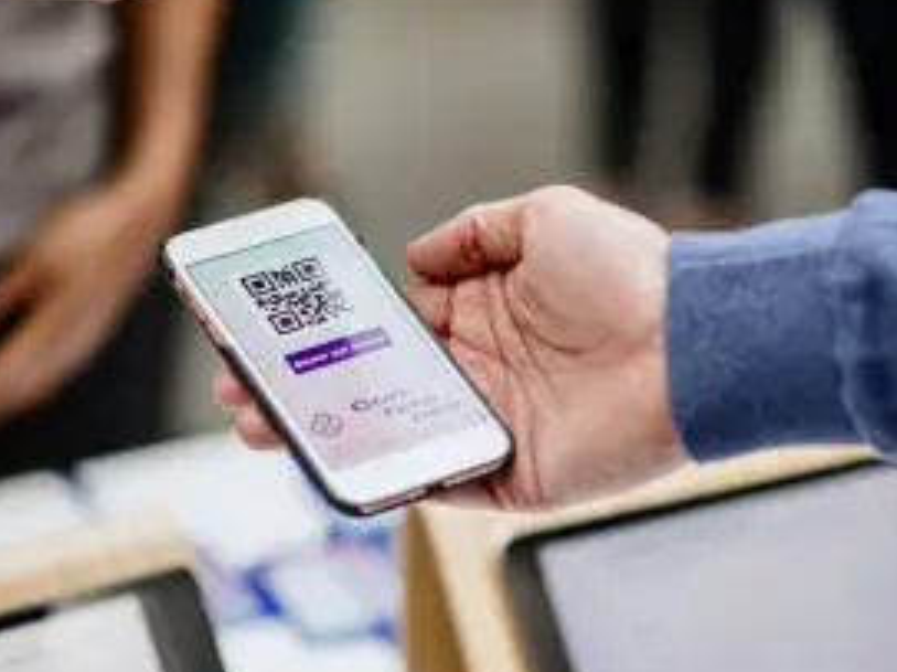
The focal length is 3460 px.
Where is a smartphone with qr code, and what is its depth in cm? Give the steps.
Position in the image: (335, 359)
Edge pixels: (210, 226), (458, 484)
Span in pixels = √((458 − 210)² + (484 − 226)²) = 358 px
Real span ≈ 13.6 cm
Depth = focal length × real span ÷ span in pixels = 3460 × 13.6 ÷ 358 = 131.4 cm
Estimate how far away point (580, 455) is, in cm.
133.4
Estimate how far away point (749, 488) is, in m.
1.520
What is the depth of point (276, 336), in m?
1.314
